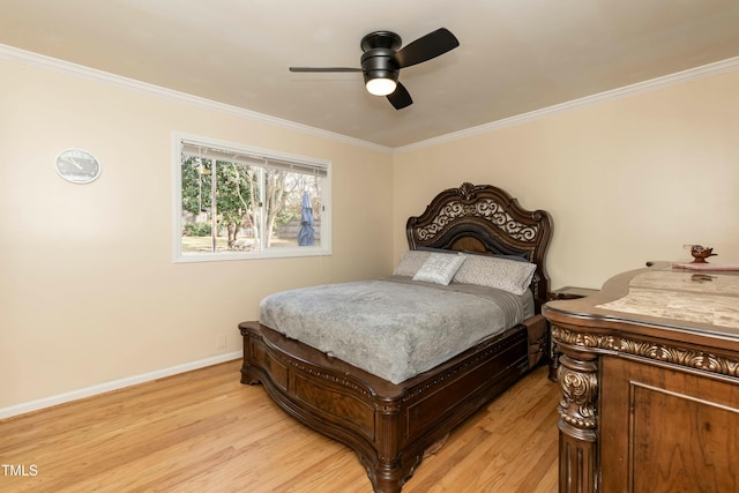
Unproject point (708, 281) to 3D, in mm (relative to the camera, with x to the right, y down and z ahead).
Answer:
(1515, 155, 1480)

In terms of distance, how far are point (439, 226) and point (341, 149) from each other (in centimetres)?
159

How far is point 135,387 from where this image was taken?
2748 millimetres

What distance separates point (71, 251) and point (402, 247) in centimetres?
360

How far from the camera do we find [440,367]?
197 centimetres

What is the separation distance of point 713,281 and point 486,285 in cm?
177

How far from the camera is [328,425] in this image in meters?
1.96

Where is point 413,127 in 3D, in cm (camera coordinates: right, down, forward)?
(52, -140, 389)

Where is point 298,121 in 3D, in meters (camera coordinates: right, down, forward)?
(-0.79, -1.39, 3.70)

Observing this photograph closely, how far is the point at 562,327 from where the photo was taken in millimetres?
950

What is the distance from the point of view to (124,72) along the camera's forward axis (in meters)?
2.59

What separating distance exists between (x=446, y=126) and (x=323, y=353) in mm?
2979

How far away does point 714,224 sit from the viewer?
258cm

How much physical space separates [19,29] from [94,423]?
8.41ft

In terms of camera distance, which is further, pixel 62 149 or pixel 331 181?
pixel 331 181

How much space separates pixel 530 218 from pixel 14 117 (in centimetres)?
433

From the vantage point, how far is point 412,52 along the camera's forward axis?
187 cm

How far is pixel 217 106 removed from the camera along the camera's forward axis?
319cm

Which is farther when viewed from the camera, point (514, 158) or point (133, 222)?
point (514, 158)

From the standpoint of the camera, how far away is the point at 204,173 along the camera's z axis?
3.21 metres

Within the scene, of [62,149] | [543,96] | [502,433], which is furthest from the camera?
[543,96]

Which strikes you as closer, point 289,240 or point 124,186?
point 124,186

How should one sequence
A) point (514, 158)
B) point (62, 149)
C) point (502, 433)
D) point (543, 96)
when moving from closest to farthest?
1. point (502, 433)
2. point (62, 149)
3. point (543, 96)
4. point (514, 158)
